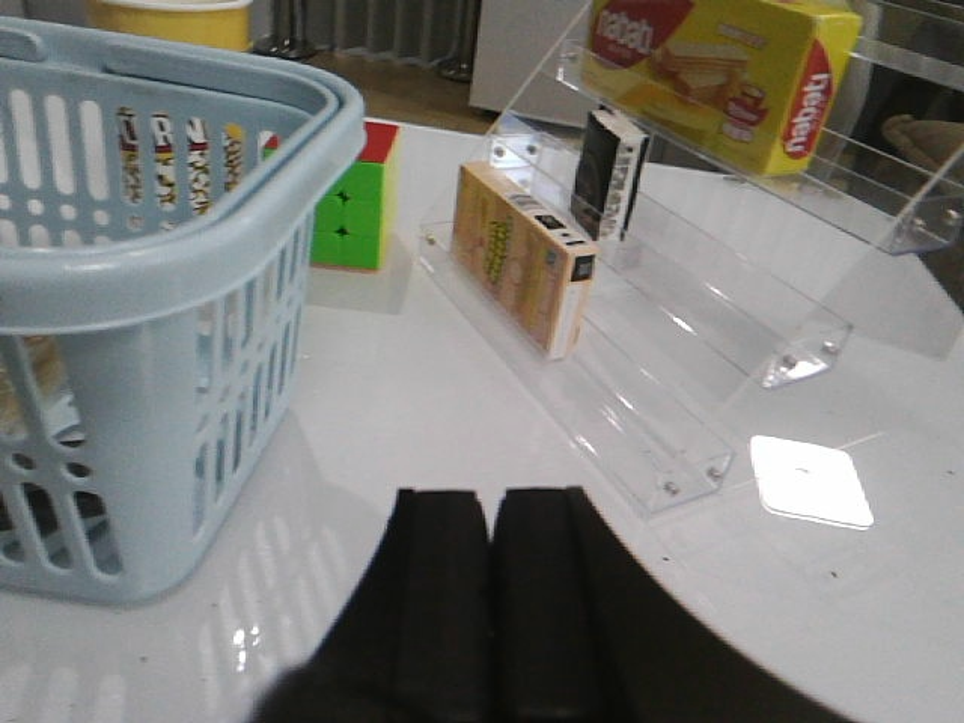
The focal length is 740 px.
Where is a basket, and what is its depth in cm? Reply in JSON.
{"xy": [152, 297], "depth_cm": 20.6}
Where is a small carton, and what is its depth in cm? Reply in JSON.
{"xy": [530, 259], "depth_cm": 49.8}
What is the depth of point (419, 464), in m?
0.414
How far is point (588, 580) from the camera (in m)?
0.086
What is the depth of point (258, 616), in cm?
32.4
